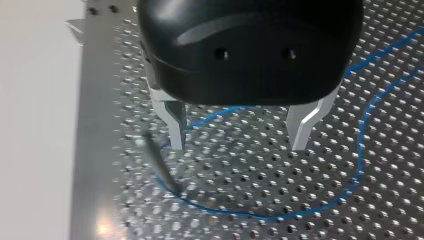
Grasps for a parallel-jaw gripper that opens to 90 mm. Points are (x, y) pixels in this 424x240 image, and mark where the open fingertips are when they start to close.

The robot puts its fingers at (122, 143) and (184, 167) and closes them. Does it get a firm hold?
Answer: Yes

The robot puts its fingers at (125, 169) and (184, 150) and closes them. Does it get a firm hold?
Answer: Yes

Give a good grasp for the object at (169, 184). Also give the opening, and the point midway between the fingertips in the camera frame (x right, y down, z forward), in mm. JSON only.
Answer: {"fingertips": [[136, 170], [177, 153]], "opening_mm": 31, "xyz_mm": [-43, 23, 221]}

